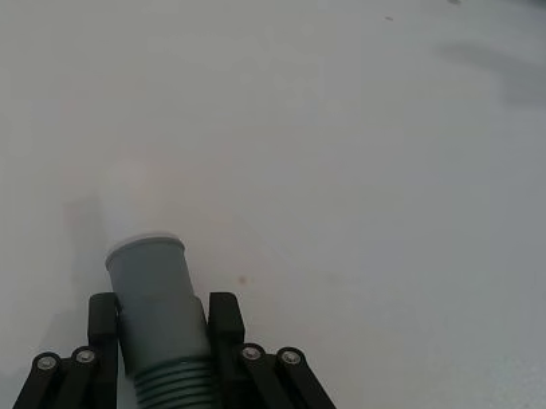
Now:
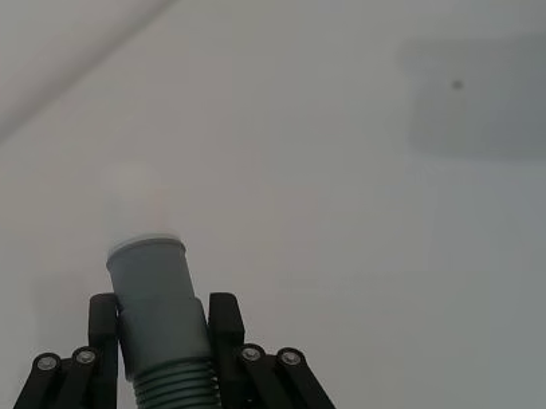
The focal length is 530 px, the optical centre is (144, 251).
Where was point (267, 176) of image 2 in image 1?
[243, 97]
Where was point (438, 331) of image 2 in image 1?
[413, 274]
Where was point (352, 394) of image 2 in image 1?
[320, 334]
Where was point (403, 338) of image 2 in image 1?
[377, 279]
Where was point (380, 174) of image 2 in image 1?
[363, 107]
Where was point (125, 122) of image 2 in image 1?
[88, 24]
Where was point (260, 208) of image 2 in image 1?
[234, 130]
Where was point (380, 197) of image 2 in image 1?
[362, 131]
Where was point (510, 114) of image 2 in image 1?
[498, 59]
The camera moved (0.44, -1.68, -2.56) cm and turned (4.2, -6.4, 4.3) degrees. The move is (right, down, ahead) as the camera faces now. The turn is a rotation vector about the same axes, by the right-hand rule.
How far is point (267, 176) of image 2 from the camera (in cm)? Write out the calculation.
In image 1: (243, 97)
Lens distortion: small
Corrected for the turn = (243, 97) rotated by (-4.2, 6.4, -4.3) degrees = (293, 126)
Shift in y = 126 - 176 = -50 px
Pixels from centre = 126 - 251 = -125 px
Depth = (focal length × move down - pixels from centre × move ahead) / shift = (530 × (-1.68) - (-125) × (-2.56)) / (-50) = (-890.4 - 320) / (-50) = -1210.4 / (-50) = 24.2 cm
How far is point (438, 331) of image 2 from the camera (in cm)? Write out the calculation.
In image 1: (413, 274)
Lens distortion: small
Corrected for the turn = (413, 274) rotated by (-4.2, 6.4, -4.3) degrees = (496, 292)
Shift in x = 496 - 438 = 58 px
Pixels from centre = 496 - 144 = 352 px
Depth = (focal length × move right - pixels from centre × move ahead) / shift = (530 × 0.44 - 352 × (-2.56)) / 58 = (233.2 - (-901.12)) / 58 = 1134.32 / 58 = 19.6 cm
